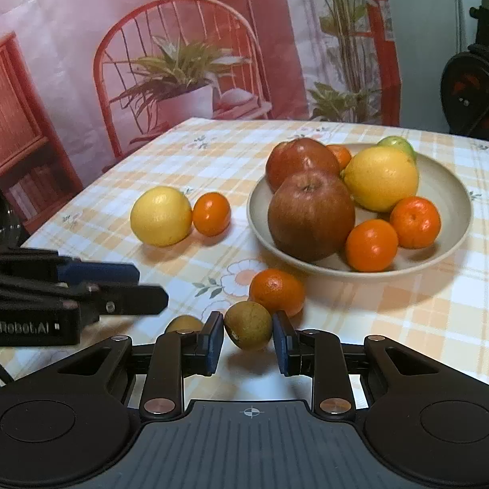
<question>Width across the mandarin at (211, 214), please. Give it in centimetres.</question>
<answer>~3.5 centimetres</answer>
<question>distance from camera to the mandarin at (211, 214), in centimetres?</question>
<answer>~26.2 centimetres</answer>
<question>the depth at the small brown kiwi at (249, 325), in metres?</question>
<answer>~0.132 metres</answer>
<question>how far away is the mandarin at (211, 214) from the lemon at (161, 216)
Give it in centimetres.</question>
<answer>~4.4 centimetres</answer>
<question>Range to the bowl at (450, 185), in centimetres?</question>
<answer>~22.2 centimetres</answer>
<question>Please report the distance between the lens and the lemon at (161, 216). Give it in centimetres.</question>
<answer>~25.3 centimetres</answer>
